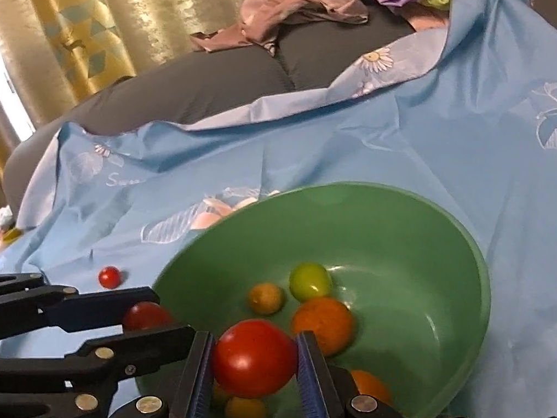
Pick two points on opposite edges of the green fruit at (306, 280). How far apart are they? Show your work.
Real span ≈ 3.3 cm
Edge pixels: (289, 285), (330, 275)
Span in pixels = √((330 − 289)² + (285 − 275)²) = 42 px
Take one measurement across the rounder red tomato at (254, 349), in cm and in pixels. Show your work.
Real span ≈ 2.7 cm
Edge pixels: (254, 319), (254, 398)
Span in pixels = 398 − 319 = 79 px
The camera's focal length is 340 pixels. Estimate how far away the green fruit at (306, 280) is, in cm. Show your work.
Depth = focal length × real span ÷ span in pixels = 340 × 3.3 ÷ 42 = 26.7 cm
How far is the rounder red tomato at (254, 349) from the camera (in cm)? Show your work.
Depth = focal length × real span ÷ span in pixels = 340 × 2.7 ÷ 79 = 11.6 cm
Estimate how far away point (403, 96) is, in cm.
44.7
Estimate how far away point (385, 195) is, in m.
0.220
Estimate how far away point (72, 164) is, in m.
0.632
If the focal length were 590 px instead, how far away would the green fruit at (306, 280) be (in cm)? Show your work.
Depth = focal length × real span ÷ span in pixels = 590 × 3.3 ÷ 42 = 46.4 cm
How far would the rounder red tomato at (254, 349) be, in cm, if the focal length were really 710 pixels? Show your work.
Depth = focal length × real span ÷ span in pixels = 710 × 2.7 ÷ 79 = 24.3 cm
